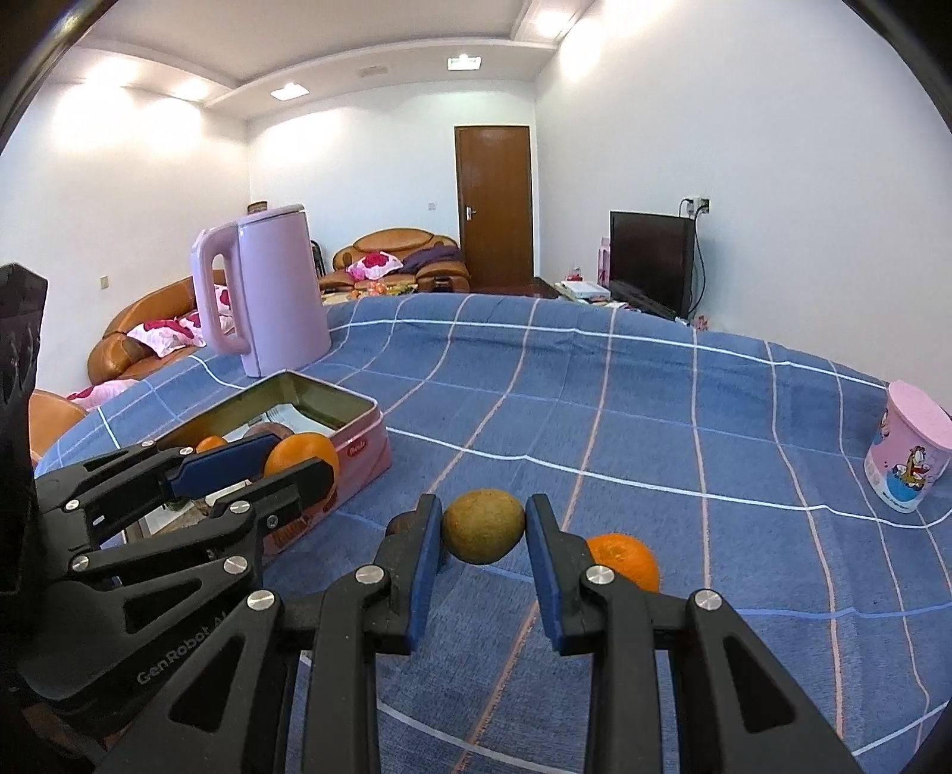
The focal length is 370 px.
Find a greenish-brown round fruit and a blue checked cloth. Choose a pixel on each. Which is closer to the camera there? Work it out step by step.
Greenish-brown round fruit: pixel (484, 522), depth ≈ 11.2 cm
Blue checked cloth: pixel (722, 450), depth ≈ 24.9 cm
Compare the depths: 11.2 < 24.9
Closer: greenish-brown round fruit
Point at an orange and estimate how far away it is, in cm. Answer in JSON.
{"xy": [626, 555], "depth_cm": 14.2}
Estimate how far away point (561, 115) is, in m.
2.54
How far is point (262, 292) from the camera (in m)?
0.38
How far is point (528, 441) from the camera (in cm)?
27.7
